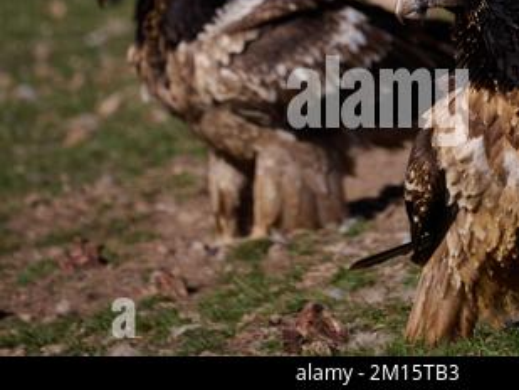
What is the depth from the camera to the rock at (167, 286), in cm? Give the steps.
Edge pixels: (150, 280), (188, 292)
Actual size across the view ≈ 27.6 cm
Size in pixels = √((188 − 150)² + (292 − 280)²) = 40 px
Focal length ≈ 1470 px
Depth = focal length × actual size ÷ size in pixels = 1470 × 27.6 ÷ 40 = 1014.3 cm
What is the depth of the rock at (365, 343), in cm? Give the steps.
Edge pixels: (347, 342), (390, 342)
Actual size across the view ≈ 23.8 cm
Size in pixels = 390 − 347 = 43 px
Depth = focal length × actual size ÷ size in pixels = 1470 × 23.8 ÷ 43 = 813.6 cm
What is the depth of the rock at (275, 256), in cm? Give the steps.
Edge pixels: (277, 242), (277, 274)
Actual size across the view ≈ 22.0 cm
Size in pixels = 274 − 242 = 32 px
Depth = focal length × actual size ÷ size in pixels = 1470 × 22.0 ÷ 32 = 1010.6 cm
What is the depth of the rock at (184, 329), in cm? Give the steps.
Edge pixels: (170, 336), (201, 324)
Actual size across the view ≈ 20.8 cm
Size in pixels = √((201 − 170)² + (336 − 324)²) = 33 px
Depth = focal length × actual size ÷ size in pixels = 1470 × 20.8 ÷ 33 = 926.5 cm
